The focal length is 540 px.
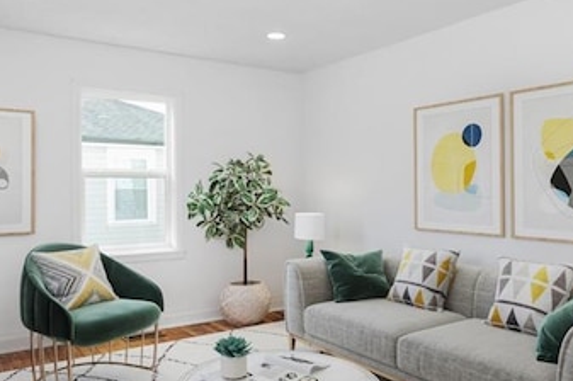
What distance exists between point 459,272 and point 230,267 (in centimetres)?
238

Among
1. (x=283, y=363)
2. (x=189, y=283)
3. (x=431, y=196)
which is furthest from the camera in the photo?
(x=189, y=283)

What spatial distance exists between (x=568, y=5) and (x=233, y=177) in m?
2.89

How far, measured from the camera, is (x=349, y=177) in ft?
16.5

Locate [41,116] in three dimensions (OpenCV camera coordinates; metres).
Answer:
(-1.92, -0.58, 4.31)

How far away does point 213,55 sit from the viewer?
4930 millimetres

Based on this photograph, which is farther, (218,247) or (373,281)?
(218,247)

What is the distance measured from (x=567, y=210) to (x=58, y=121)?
3.77 m

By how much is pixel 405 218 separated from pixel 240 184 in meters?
1.49

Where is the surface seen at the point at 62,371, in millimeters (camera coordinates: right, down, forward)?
(-1545, 1253, 3732)

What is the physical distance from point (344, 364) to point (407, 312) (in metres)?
0.97

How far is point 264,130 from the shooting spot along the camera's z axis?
545cm

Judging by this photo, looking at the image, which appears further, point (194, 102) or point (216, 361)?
point (194, 102)

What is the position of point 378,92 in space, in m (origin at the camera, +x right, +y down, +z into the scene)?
(0.80, -0.85, 4.68)

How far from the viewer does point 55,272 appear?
354 cm

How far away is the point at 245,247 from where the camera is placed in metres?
4.96

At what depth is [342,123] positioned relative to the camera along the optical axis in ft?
16.8

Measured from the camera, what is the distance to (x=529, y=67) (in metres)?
3.48

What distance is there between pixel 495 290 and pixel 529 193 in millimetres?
672

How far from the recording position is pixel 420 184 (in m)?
4.23

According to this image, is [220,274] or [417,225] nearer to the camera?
[417,225]

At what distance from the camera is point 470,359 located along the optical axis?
104 inches

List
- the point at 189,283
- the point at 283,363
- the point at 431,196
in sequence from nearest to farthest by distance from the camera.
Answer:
the point at 283,363 → the point at 431,196 → the point at 189,283
